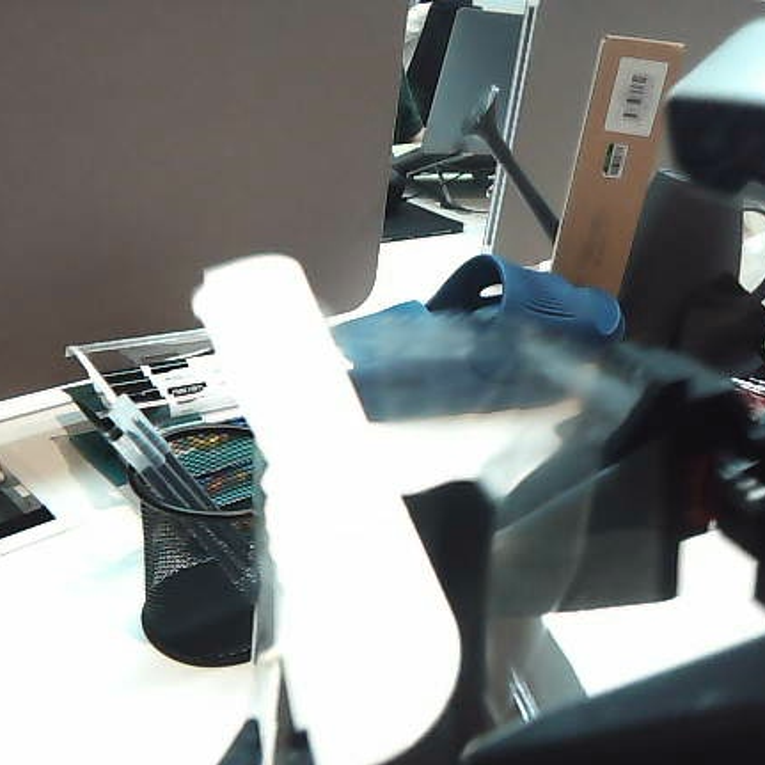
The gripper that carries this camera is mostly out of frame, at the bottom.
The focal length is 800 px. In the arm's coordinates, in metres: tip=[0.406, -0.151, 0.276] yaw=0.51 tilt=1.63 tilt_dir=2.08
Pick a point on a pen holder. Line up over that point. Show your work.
Pen holder: pixel (196, 549)
Going straight down, the gripper lands at: (271, 751)
Gap right in the picture ≈ -0.078 m
Gap up in the picture ≈ 0.300 m
Picture right, in the arm's axes = (cos(yaw), sin(yaw)) = (cos(0.51), sin(0.51)) = (0.873, 0.488)
Picture up, in the arm's axes = (-sin(yaw), cos(yaw)) = (-0.488, 0.873)
Move = gap right × picture right + gap up × picture up = -0.078 × (0.873, 0.488) + 0.300 × (-0.488, 0.873) = (-0.214, 0.224) m
New position = tip + move = (0.406, -0.151) + (-0.214, 0.224) = (0.192, 0.073) m
Length of the move = √((-0.214)² + 0.224²) = 0.310 m
Lined up already (within 0.02 m)? 0.310 ≥ 0.02, so no
